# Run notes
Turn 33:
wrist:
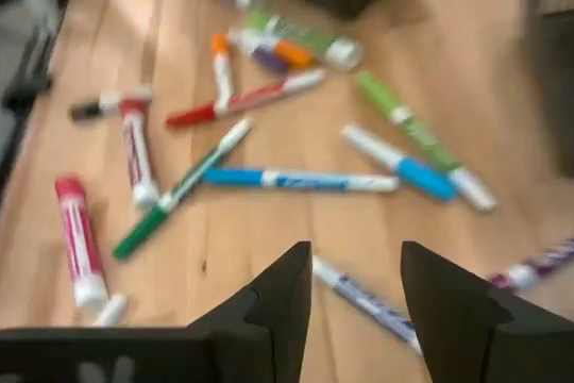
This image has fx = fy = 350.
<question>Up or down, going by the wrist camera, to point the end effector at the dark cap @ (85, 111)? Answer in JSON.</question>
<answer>{"result": "up"}</answer>
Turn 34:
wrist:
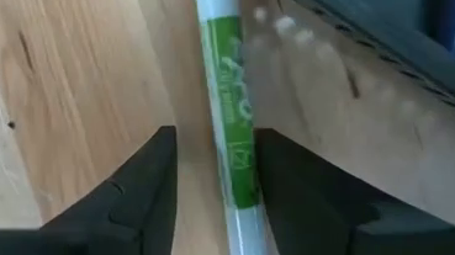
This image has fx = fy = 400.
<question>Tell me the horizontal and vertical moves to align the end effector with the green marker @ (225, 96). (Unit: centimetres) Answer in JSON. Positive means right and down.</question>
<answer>{"right_cm": 0.1, "down_cm": -1.6}</answer>
